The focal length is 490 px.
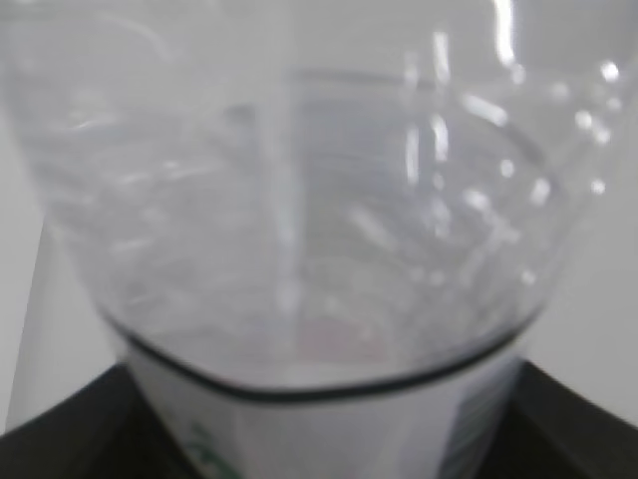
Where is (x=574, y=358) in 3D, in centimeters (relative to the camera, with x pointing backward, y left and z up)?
(-32.2, -16.5, -8.9)

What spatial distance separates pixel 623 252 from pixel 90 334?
16.43 inches

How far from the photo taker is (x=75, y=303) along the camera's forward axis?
0.43m

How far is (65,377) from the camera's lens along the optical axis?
40.3cm

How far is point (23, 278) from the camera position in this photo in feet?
1.30

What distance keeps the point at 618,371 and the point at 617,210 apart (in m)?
0.12

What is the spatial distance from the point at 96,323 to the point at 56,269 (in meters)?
0.07

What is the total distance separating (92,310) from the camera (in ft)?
1.39

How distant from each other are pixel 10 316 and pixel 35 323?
4.4cm

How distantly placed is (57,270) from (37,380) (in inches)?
3.70

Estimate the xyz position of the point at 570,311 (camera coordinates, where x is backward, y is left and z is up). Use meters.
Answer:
(-0.331, -0.167, -0.060)

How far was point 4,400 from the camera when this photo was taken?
36.4 centimetres

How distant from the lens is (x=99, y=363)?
40.8 centimetres

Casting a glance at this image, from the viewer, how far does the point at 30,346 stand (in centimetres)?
40.6

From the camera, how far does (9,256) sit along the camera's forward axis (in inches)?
14.85

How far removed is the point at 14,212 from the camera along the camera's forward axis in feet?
1.27

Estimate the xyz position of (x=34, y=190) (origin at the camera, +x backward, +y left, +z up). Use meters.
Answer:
(-0.416, 0.242, 0.027)
